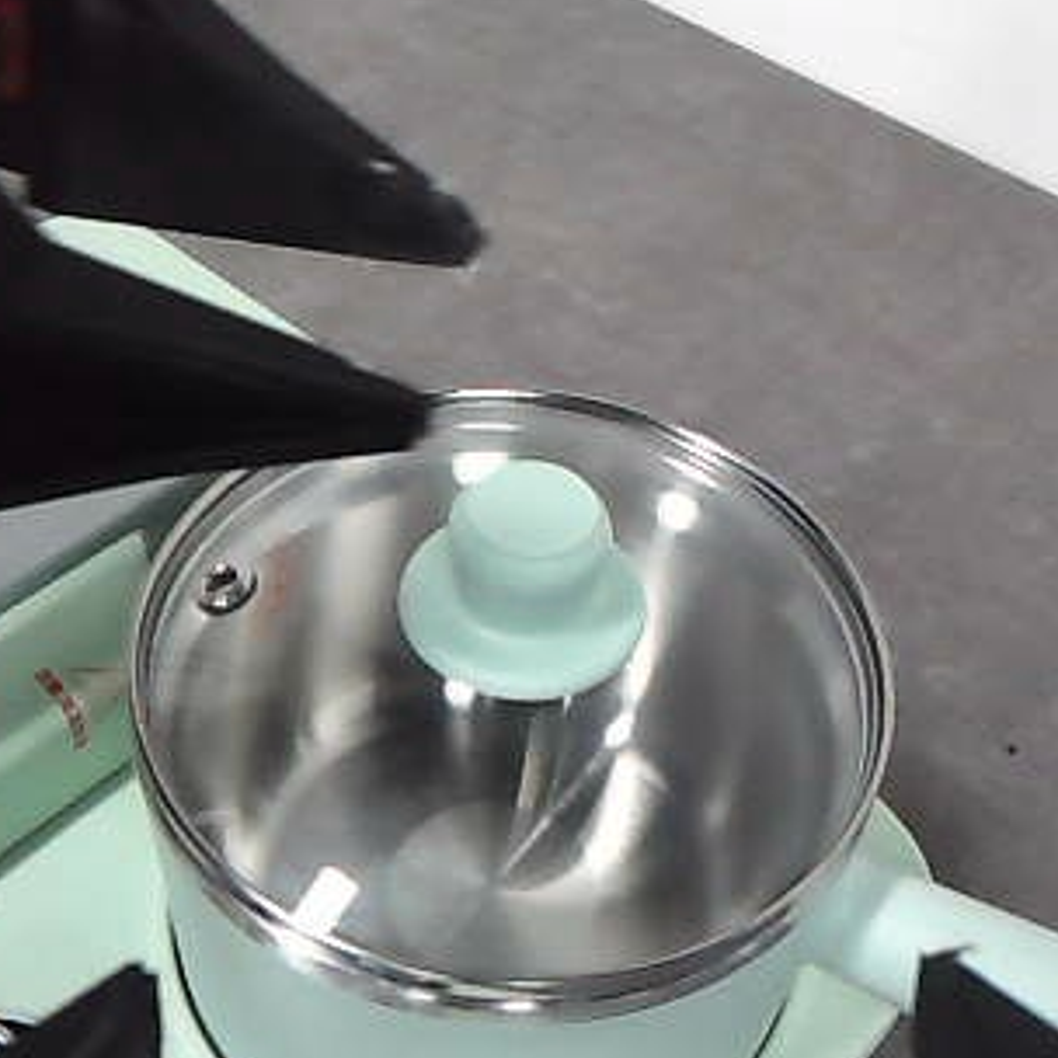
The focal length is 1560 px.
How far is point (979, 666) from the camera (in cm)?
52.6
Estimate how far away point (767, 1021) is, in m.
0.342
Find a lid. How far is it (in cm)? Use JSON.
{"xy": [596, 760], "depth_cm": 37.1}
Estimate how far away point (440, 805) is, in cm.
36.7
